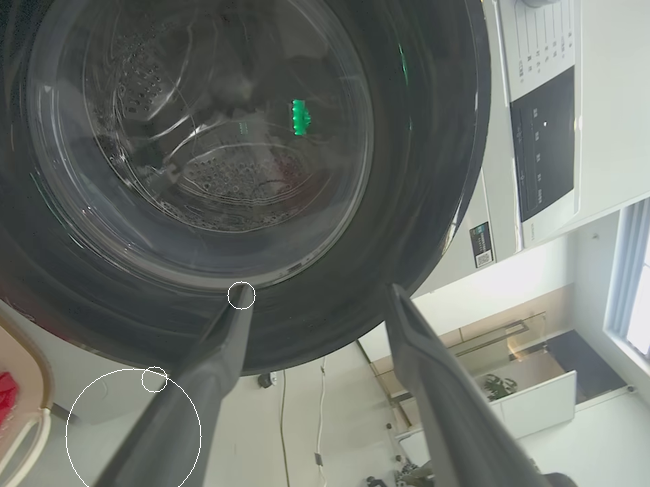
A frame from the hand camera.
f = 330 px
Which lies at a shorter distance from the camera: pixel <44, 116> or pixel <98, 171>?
pixel <44, 116>

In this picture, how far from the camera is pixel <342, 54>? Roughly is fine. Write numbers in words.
twelve inches

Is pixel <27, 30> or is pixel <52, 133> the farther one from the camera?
pixel <52, 133>

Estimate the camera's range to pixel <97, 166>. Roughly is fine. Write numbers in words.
thirteen inches

